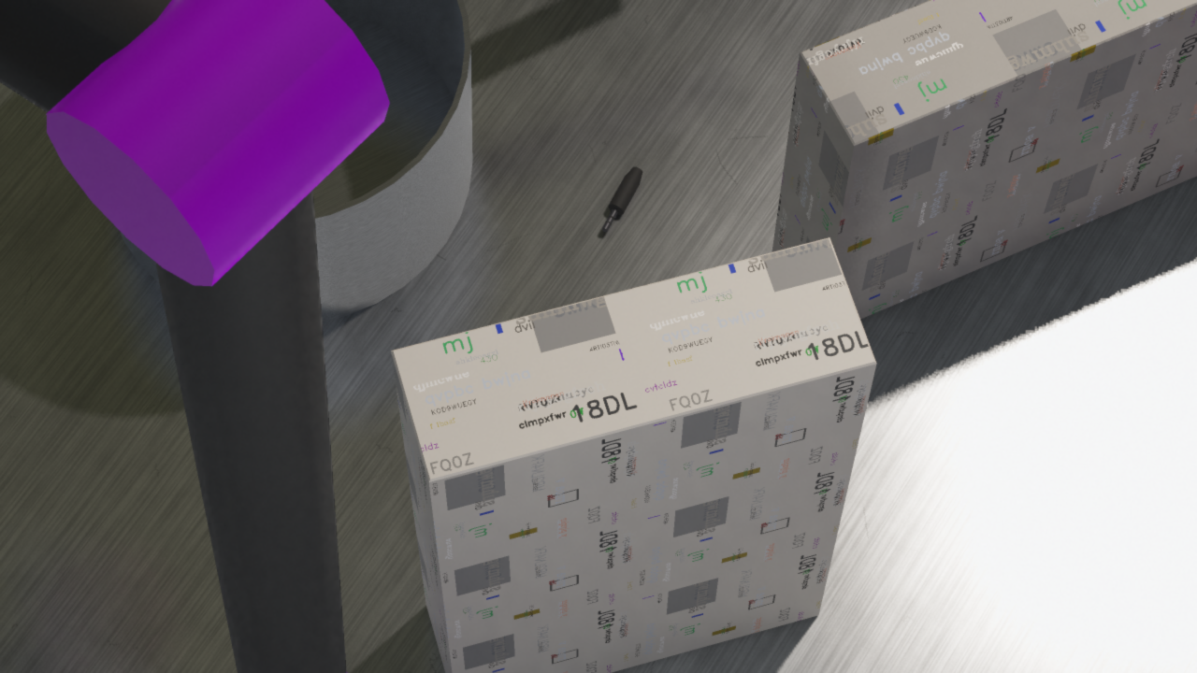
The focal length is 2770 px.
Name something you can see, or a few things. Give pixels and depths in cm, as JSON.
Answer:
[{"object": "box", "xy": [636, 465], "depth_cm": 112.3}]

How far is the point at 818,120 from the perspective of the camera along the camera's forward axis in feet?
4.212

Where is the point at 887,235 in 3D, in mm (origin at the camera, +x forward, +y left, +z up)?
(1354, -141, 50)

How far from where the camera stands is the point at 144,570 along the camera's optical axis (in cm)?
137.0

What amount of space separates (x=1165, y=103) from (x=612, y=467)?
16.04 inches

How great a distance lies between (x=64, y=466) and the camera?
139.4 cm

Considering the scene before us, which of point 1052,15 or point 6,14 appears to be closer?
point 6,14

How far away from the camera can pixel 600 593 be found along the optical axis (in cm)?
124.4

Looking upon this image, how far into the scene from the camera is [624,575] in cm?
123.2

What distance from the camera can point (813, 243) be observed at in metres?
1.123

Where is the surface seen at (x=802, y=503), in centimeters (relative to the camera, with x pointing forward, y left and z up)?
(121.7, -9.0, -7.3)

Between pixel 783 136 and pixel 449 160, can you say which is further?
pixel 783 136

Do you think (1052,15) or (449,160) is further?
(449,160)

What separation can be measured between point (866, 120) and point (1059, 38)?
0.329 feet

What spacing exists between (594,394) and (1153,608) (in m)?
0.403

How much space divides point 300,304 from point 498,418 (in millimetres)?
357

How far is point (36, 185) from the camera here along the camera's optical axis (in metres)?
1.464

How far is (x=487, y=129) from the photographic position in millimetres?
1481
